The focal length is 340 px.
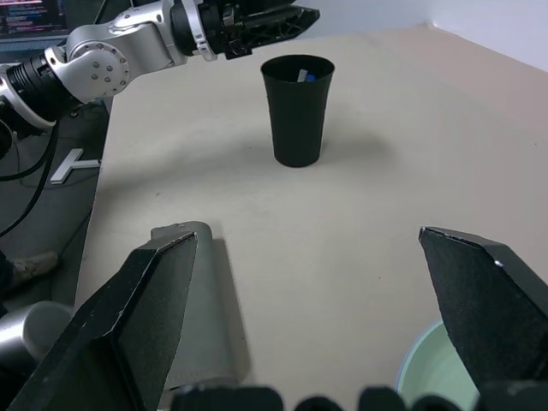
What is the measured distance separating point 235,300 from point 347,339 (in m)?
0.092

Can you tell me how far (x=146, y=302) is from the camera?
6.8 centimetres

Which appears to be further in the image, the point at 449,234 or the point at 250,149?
the point at 250,149

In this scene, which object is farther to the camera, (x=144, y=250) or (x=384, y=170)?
(x=384, y=170)

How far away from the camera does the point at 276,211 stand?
35.1 cm

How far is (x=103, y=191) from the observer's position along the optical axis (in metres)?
0.394

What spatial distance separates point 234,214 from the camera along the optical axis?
351mm

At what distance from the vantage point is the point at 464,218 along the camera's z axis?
1.097 feet

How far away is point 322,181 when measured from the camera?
38.3 centimetres

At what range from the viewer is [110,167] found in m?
0.432

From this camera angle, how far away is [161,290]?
0.075 m

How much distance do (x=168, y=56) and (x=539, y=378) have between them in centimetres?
35.4

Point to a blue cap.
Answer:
(308, 77)

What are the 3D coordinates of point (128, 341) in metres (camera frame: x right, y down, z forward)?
(-0.026, 0.025, 0.062)

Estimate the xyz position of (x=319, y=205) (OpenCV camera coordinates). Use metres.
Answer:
(0.054, -0.001, 0.354)

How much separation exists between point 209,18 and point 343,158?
216 millimetres

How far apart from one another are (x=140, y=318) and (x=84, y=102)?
329mm

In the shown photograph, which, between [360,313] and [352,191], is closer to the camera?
[360,313]
